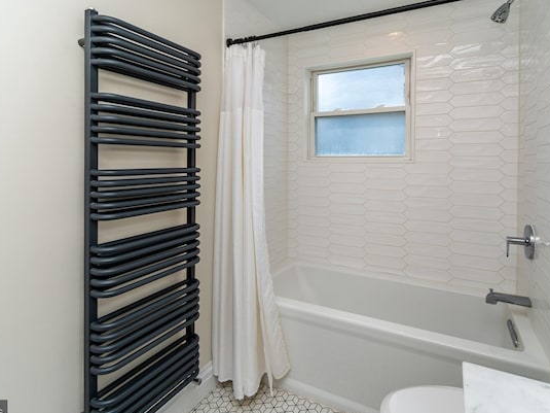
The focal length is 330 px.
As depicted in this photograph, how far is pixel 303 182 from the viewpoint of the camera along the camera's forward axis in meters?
2.68

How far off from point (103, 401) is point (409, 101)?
7.85 feet

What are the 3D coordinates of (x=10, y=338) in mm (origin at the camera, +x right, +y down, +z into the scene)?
(-827, 411, 1012)

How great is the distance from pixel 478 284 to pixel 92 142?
2.31m

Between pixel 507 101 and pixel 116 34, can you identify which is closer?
pixel 116 34

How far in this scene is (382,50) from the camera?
7.59 feet

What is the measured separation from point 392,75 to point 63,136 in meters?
2.15

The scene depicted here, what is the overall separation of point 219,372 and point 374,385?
2.77 feet

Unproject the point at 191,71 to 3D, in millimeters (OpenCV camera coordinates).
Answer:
(-385, -621, 1504)

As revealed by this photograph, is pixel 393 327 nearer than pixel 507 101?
Yes

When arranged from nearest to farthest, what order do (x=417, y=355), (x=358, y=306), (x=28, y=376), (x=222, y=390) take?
(x=28, y=376), (x=417, y=355), (x=222, y=390), (x=358, y=306)

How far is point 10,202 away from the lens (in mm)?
987

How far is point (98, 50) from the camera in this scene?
1093 millimetres

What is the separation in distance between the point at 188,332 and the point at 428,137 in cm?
191

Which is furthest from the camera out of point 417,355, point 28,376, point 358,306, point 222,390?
point 358,306

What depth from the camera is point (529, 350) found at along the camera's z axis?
1.47 meters

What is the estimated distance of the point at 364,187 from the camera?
8.09ft

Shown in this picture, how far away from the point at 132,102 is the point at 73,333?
87 centimetres

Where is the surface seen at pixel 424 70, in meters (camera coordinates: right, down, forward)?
(0.98, -0.90, 2.21)

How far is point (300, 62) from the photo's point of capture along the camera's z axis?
2.61m

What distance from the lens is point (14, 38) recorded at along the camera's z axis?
97 cm

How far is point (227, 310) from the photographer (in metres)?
1.85

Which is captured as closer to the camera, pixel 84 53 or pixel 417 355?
pixel 84 53
